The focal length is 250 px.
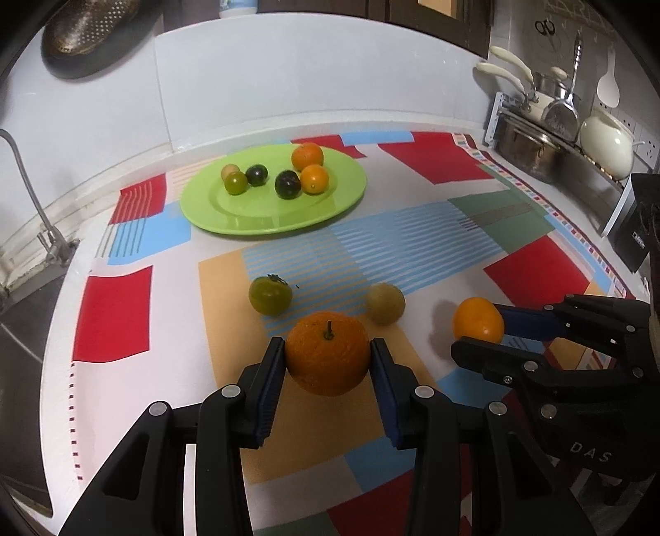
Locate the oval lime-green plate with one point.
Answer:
(231,219)

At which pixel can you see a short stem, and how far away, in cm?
(329, 335), 10.3 cm

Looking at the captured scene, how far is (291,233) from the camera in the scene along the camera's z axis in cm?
23.1

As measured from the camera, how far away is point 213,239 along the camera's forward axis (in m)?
0.226

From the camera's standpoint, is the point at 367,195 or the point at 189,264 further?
the point at 367,195

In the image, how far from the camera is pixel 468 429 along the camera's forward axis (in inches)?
2.37

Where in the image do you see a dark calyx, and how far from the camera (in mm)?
(276, 279), 165 mm

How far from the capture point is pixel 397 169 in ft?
1.104

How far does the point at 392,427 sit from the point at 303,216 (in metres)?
0.192

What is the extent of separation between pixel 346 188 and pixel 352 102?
0.233 metres

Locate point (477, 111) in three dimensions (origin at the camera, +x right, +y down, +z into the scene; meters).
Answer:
(0.378, -0.423, 0.449)

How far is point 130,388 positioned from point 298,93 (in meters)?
0.430

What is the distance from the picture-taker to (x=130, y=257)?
0.208 m

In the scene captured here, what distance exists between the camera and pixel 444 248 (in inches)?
8.84

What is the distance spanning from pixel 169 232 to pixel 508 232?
398 mm

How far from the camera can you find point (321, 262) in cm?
20.7

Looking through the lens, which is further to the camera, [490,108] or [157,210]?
[490,108]

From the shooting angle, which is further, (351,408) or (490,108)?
(490,108)

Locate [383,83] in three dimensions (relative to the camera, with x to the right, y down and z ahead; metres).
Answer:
(0.103, -0.356, 0.348)

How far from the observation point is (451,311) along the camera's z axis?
0.580 ft

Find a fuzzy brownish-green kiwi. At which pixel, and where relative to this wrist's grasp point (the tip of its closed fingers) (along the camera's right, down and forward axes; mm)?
(385,303), offset (37, -20, 27)
